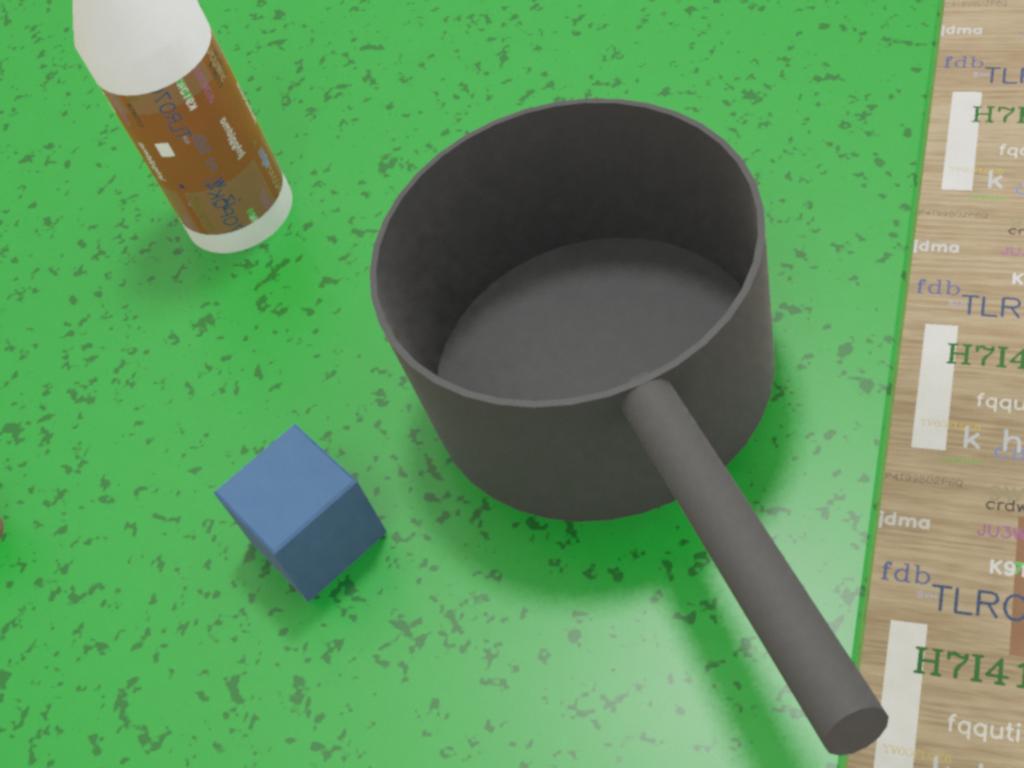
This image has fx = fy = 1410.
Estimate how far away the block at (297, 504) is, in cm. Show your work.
True size ≈ 6.4 cm
Edges: (255, 457), (350, 564)
Size in pixels = sqrt((350 - 255)^2 + (564 - 457)^2) = 143 px
Distance = focal length * true size / size in pixels = 1410 * 6.4 / 143 = 63.1 cm
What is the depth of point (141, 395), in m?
0.73
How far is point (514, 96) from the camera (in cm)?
79.6
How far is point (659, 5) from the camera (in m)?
0.81
